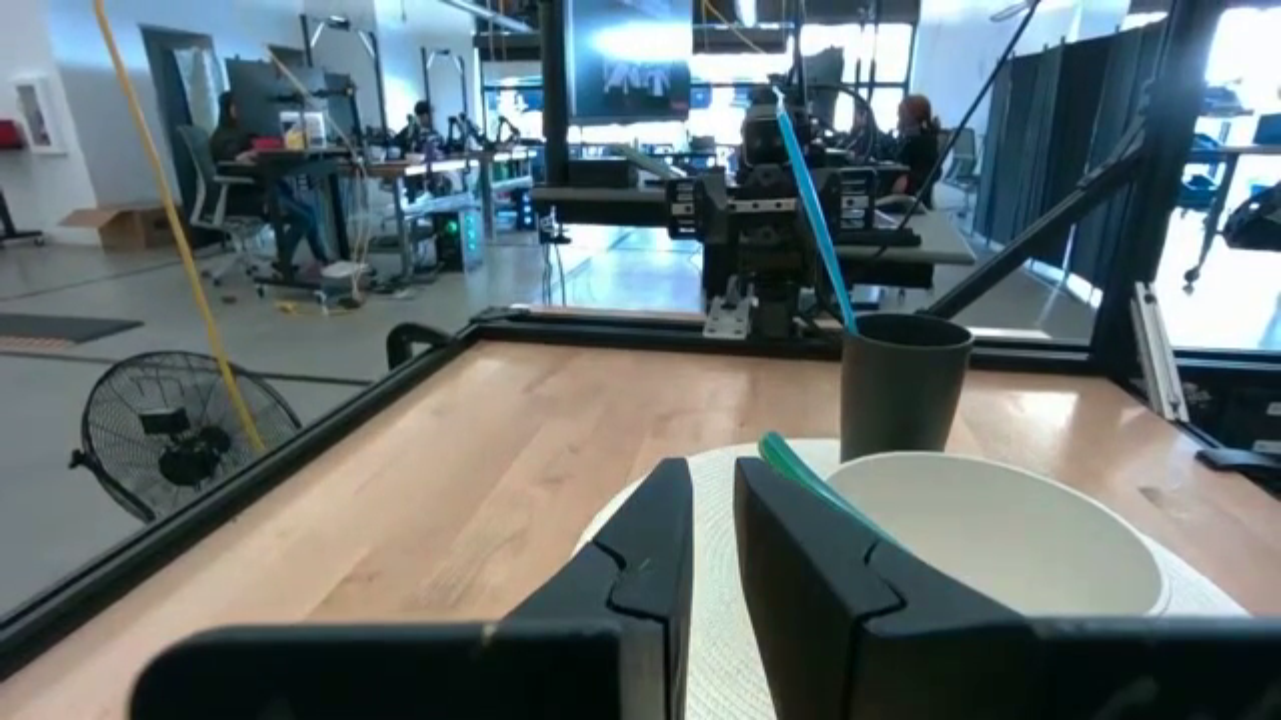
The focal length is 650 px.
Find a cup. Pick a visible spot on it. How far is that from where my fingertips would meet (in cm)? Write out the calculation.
Where the fingertips would meet: at (706, 480), depth ≈ 11.0 cm
Cup: at (905, 359), depth ≈ 37.2 cm
Forward = object depth − fingertip depth = 37.2 − 11.0 = 26.2 cm
Right of the fingertips ≈ 13.9 cm
Down from the fingertips ≈ -2.4 cm
Straight-line distance = √(forward² + right² + down²) = √(26.2² + 13.9² + (-2.4)²) = 29.8 cm
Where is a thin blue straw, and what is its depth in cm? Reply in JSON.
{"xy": [807, 191], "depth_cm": 45.4}
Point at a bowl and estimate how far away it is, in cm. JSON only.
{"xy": [985, 519], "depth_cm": 35.1}
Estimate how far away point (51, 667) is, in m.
0.314
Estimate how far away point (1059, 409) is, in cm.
60.7
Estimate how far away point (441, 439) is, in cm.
55.2
